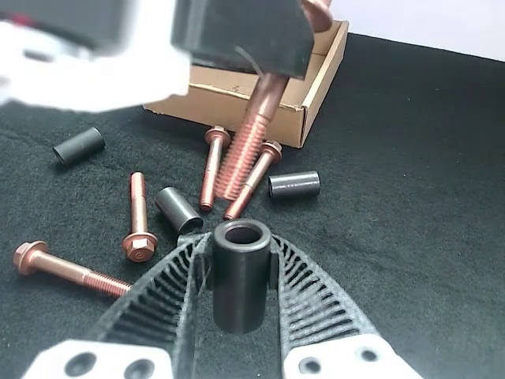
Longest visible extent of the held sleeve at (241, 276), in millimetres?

42 mm

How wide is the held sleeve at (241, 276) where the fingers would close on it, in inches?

0.8 in

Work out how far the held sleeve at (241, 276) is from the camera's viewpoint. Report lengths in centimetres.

11.5 cm

